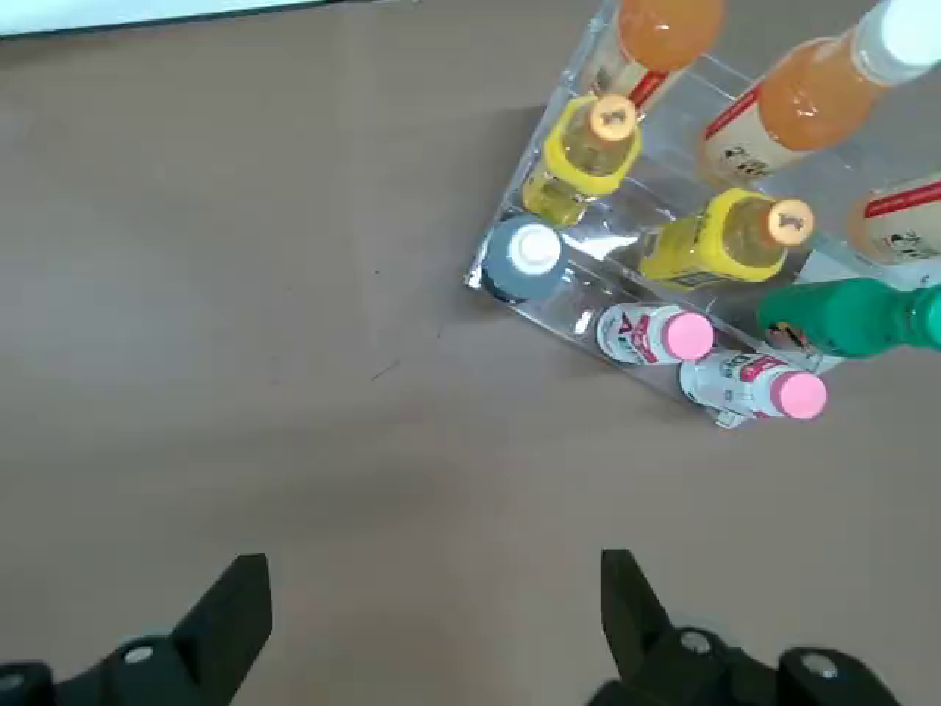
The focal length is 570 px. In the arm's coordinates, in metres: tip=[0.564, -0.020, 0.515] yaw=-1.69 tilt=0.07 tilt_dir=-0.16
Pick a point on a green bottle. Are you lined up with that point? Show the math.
Green bottle: pixel (853, 315)
Spot straight below the gripper: (465, 383)
Error right in the image ≈ 0.305 m
Error up in the image ≈ 0.071 m
Image right, in the arm's axes = (cos(yaw), sin(yaw)) = (cos(-1.69), sin(-1.69)) = (-0.119, -0.993)
Image up, in the arm's axes = (-sin(yaw), cos(yaw)) = (0.993, -0.119)
Move = error right · image right + error up · image up = 0.305 · (-0.119, -0.993) + 0.071 · (0.993, -0.119) = (0.034, -0.311) m
New position = tip + move = (0.564, -0.020) + (0.034, -0.311) = (0.598, -0.331) m
Distance to move = √(0.034² + (-0.311)²) = 0.313 m
Lined up (within 0.02 m)? 0.313 ≥ 0.02, so no
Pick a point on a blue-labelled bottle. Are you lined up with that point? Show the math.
Blue-labelled bottle: pixel (521, 258)
Spot straight below the gripper: (465, 383)
Error right in the image ≈ 0.046 m
Error up in the image ≈ 0.116 m
Image right, in the arm's axes = (cos(yaw), sin(yaw)) = (cos(-1.69), sin(-1.69)) = (-0.119, -0.993)
Image up, in the arm's axes = (-sin(yaw), cos(yaw)) = (0.993, -0.119)
Move = error right · image right + error up · image up = 0.046 · (-0.119, -0.993) + 0.116 · (0.993, -0.119) = (0.110, -0.059) m
New position = tip + move = (0.564, -0.020) + (0.110, -0.059) = (0.674, -0.079) m
Distance to move = √(0.110² + (-0.059)²) = 0.125 m
Lined up (within 0.02 m)? 0.125 ≥ 0.02, so no
